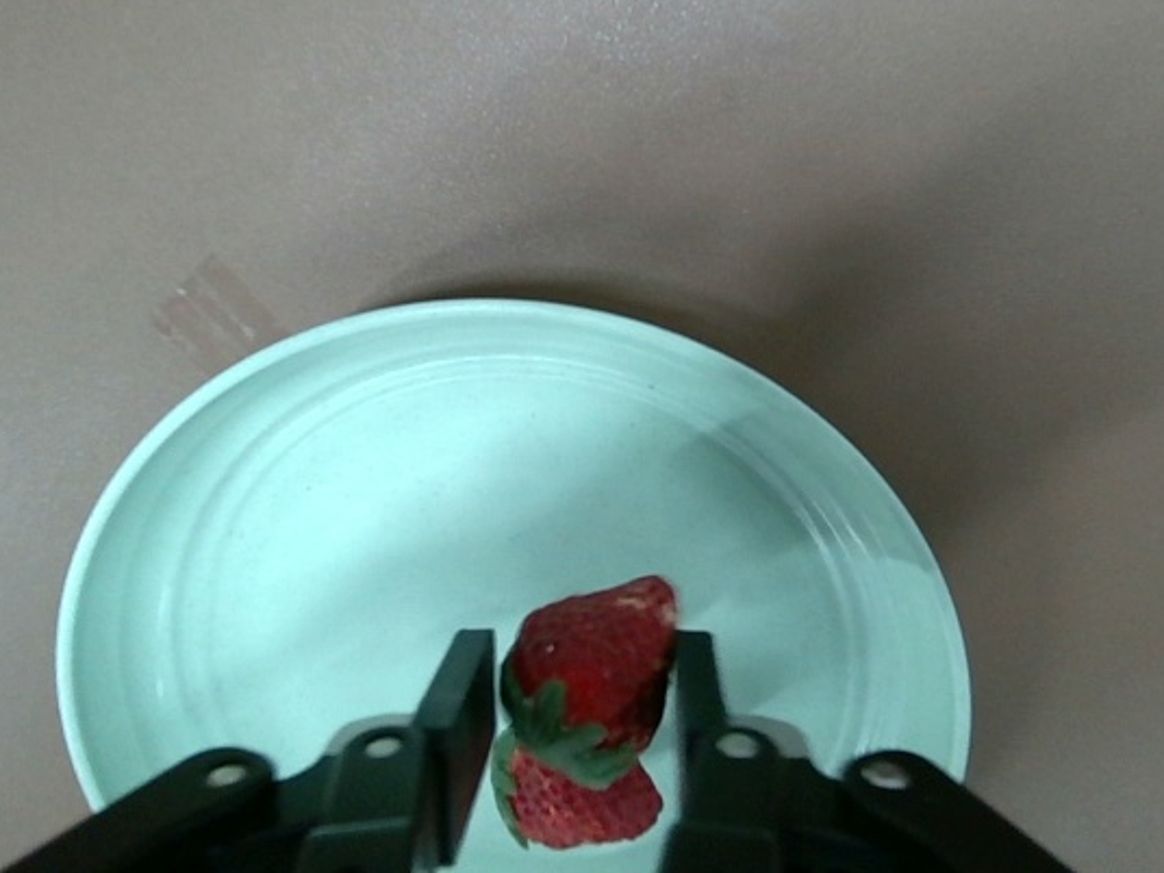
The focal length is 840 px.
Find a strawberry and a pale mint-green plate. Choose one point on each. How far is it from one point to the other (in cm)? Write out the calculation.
Strawberry: pixel (587, 667), depth ≈ 14.5 cm
Pale mint-green plate: pixel (418, 472), depth ≈ 18.8 cm
Gap in the image plane ≈ 4.9 cm
Depth gap = 18.8 - 14.5 = 4.3 cm
Straight-line distance = √(gap in the image plane² + depth gap²) = √(4.9² + 4.3²) = 6.5 cm
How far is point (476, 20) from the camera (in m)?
0.166
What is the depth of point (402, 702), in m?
0.205
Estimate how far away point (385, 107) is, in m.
0.171
